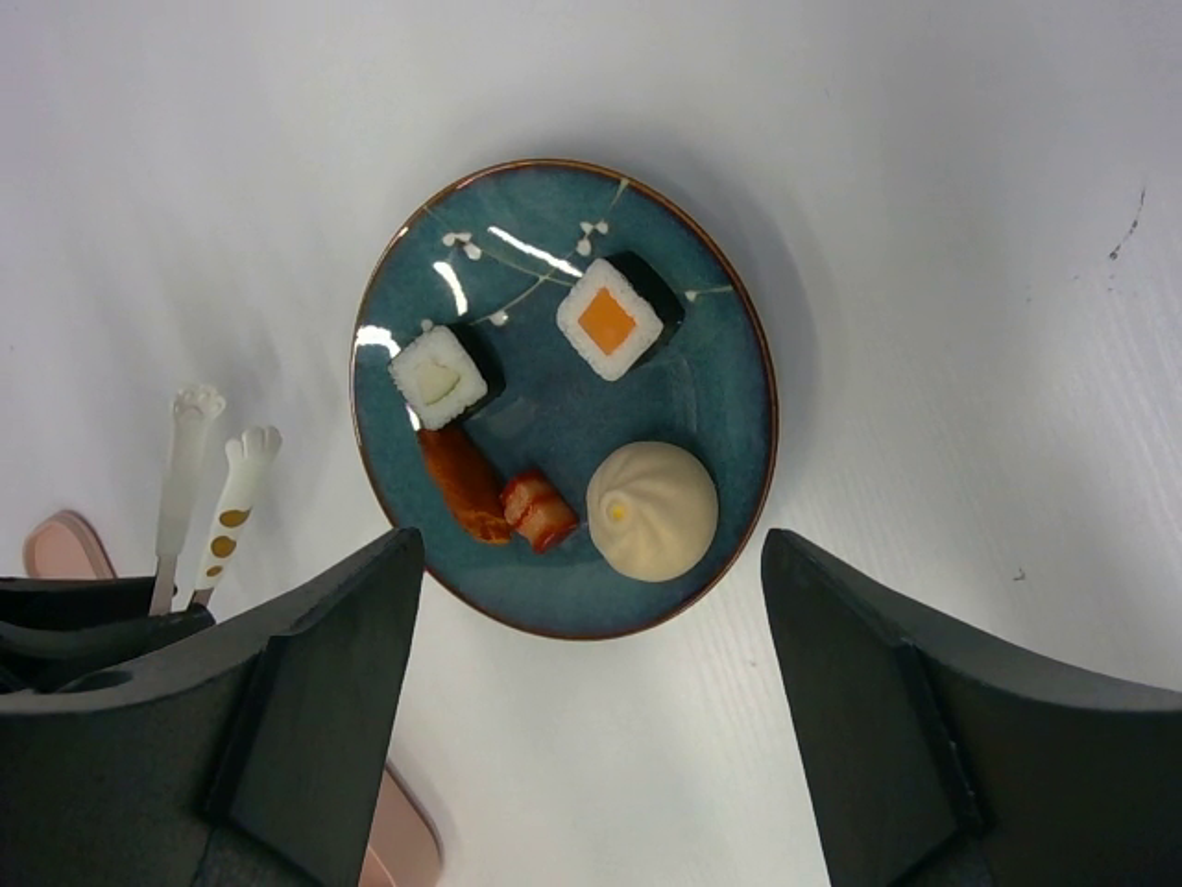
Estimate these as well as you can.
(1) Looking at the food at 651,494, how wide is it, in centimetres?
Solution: 5.3 centimetres.
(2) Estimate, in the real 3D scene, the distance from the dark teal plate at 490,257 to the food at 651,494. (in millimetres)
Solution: 135 millimetres.
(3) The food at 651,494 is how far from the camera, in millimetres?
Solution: 287 millimetres.
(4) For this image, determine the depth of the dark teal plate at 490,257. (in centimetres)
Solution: 33.2 centimetres.
